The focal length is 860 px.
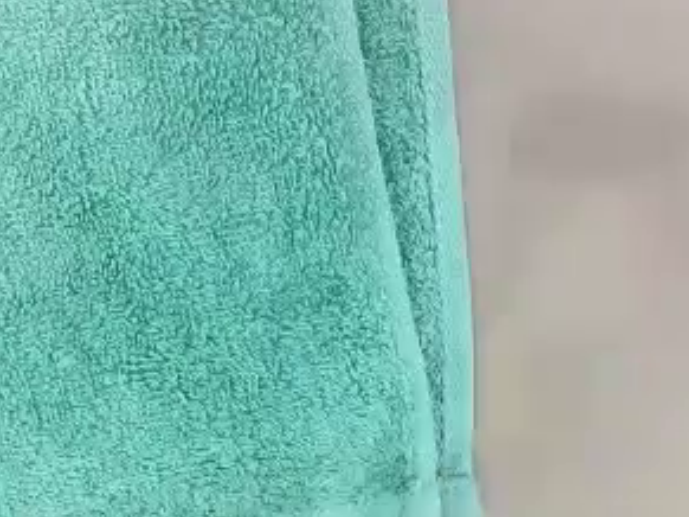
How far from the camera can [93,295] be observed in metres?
0.181

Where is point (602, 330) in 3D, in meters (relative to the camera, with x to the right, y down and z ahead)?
(0.063, 0.017, 0.204)

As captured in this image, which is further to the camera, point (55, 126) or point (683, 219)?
point (683, 219)

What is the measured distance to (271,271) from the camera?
0.609 feet

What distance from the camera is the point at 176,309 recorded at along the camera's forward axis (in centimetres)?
18.4

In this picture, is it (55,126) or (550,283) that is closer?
(55,126)

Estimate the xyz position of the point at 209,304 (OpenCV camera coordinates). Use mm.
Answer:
(-29, 10, 185)

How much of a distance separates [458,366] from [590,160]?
5.8cm

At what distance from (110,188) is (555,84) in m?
0.100

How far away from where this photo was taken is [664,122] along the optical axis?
195mm

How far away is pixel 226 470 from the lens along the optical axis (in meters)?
0.194

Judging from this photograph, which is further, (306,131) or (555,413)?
(555,413)

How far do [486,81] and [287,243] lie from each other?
56mm

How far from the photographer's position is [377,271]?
7.48 inches

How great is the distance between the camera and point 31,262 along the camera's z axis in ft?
0.582

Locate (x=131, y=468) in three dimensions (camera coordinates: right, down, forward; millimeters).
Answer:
(-50, 48, 191)

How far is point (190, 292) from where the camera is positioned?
0.604 ft

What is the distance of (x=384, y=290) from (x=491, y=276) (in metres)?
0.025

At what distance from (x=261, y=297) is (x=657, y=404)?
0.349 feet

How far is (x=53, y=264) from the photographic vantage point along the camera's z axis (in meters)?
0.178
